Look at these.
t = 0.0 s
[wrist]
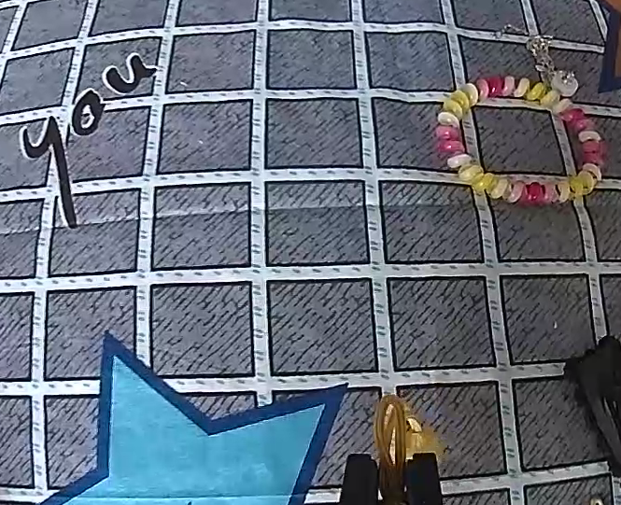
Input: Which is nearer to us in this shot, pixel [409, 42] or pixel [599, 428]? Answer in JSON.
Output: {"answer": "pixel [599, 428]"}
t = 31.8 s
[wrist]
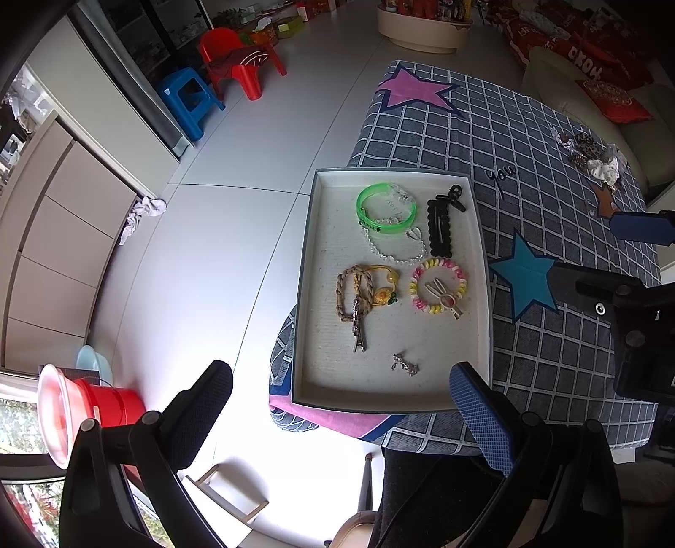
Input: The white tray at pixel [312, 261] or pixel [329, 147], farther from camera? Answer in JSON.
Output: {"answer": "pixel [329, 147]"}
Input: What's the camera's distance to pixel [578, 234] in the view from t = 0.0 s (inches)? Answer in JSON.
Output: {"answer_in": 8.3}
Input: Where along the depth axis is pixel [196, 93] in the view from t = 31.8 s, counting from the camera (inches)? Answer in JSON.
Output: {"answer_in": 43.8}
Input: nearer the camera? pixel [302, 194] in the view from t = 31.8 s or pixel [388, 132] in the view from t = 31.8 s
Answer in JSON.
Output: {"answer": "pixel [388, 132] in the view from t = 31.8 s"}
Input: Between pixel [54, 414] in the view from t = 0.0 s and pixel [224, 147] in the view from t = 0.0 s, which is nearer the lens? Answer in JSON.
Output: {"answer": "pixel [54, 414] in the view from t = 0.0 s"}
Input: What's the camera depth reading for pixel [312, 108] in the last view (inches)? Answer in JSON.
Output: {"answer_in": 46.2}
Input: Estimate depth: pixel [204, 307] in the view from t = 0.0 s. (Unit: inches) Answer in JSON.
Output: {"answer_in": 8.0}
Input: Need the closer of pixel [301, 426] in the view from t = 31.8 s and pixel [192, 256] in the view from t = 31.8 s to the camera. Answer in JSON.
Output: {"answer": "pixel [301, 426] in the view from t = 31.8 s"}
